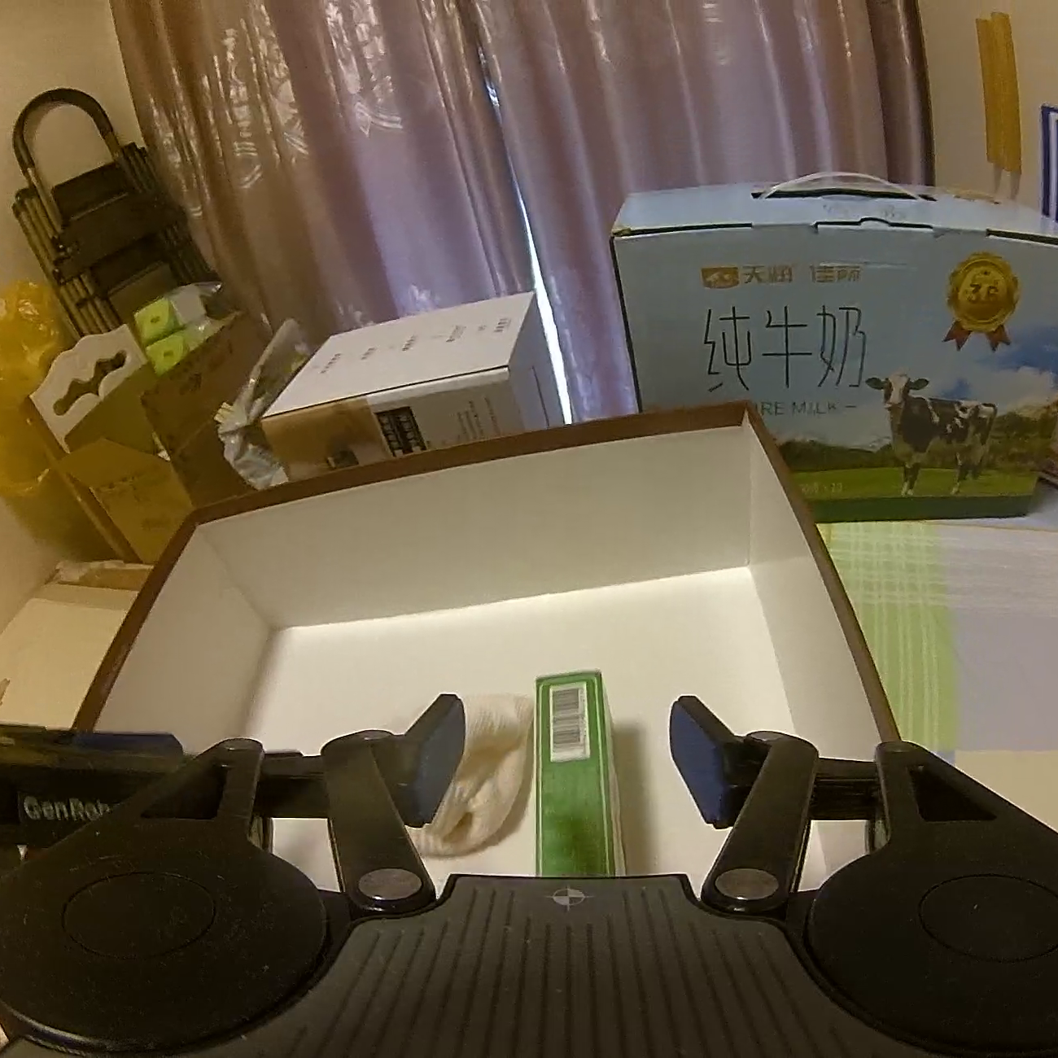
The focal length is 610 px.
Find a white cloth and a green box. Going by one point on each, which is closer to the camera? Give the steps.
White cloth: pixel (485, 788), depth ~ 26.2 cm
Green box: pixel (579, 839), depth ~ 20.9 cm
Depths: 20.9 < 26.2
Closer: green box
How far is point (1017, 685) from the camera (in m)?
0.261
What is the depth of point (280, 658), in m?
0.385
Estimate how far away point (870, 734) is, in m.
0.169
